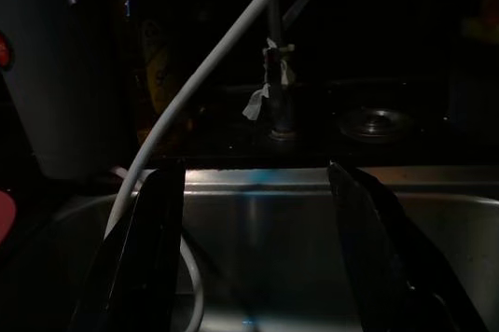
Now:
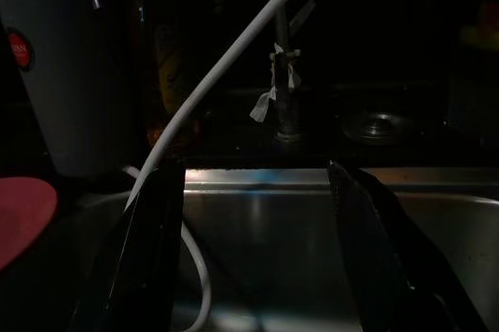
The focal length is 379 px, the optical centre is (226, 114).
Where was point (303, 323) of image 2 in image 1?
[300, 326]
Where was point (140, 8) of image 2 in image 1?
[126, 3]
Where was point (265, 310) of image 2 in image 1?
[260, 312]
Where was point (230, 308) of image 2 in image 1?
[224, 310]
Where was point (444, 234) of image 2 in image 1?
[444, 235]
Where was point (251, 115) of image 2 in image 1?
[244, 113]
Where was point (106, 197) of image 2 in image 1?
[95, 199]
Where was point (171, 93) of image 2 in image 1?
[160, 91]
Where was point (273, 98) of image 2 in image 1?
[266, 95]
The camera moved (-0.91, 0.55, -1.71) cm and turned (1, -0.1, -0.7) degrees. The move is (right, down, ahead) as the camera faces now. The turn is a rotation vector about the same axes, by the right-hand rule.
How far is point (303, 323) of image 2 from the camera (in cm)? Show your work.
In image 1: (300, 326)
Lens distortion: small
Without the rotation = (300, 326) rotated by (-1, 0.1, 0.7) degrees = (299, 336)
Disparity in y = 336 − 323 = 13 px
Pixels from centre = 336 − 114 = 222 px
Depth = (focal length × move down − pixels from centre × move ahead) ÷ disparity = (379 × 0.55 − 222 × (-1.71)) ÷ 13 = (208.45 − (-379.62)) ÷ 13 = 588.07 ÷ 13 = 45.2 cm
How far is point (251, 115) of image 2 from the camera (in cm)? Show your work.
In image 1: (244, 113)
Lens distortion: small
Without the rotation = (244, 113) rotated by (-1, 0.1, 0.7) degrees = (245, 120)
Disparity in x = 245 − 251 = -6 px, too small to triangulate
Estimated depth ≈ 46.6 cm
